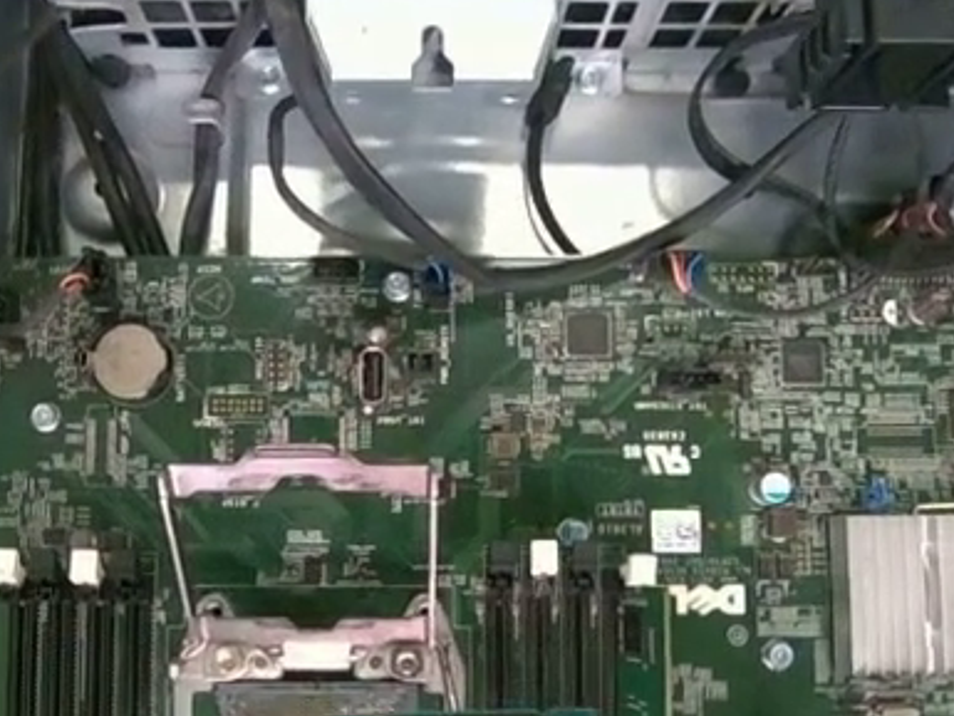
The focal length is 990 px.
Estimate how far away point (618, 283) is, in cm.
26.7
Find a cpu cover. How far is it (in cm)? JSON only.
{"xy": [296, 474], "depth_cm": 22.0}
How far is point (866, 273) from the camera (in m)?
0.265
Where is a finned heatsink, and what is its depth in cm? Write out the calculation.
Location: (920, 598)
Edges: (930, 516), (930, 675)
Span in the image = 675 - 516 = 159 px
Real span ≈ 4.0 cm
Distance = focal length * real span / span in the image = 990 * 4.0 / 159 = 24.9 cm
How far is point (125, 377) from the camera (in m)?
0.259
